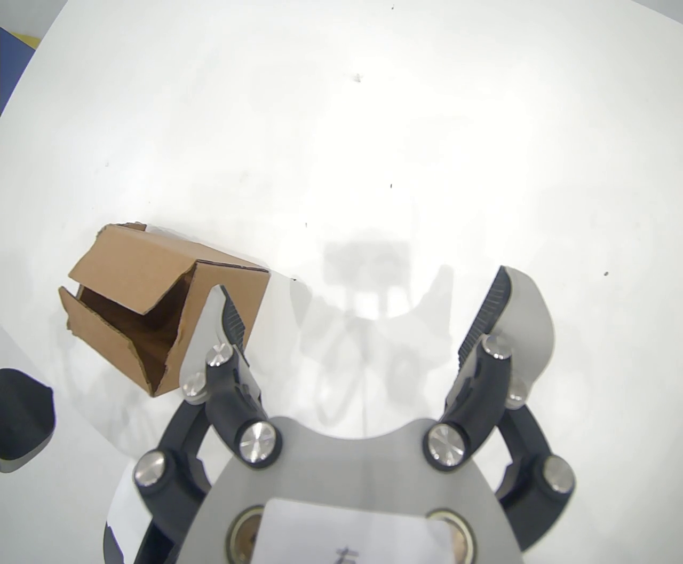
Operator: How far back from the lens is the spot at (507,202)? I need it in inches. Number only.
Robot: 7.5
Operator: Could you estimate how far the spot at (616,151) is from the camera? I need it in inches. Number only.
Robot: 7.0
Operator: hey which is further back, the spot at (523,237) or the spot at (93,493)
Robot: spot at (93,493)
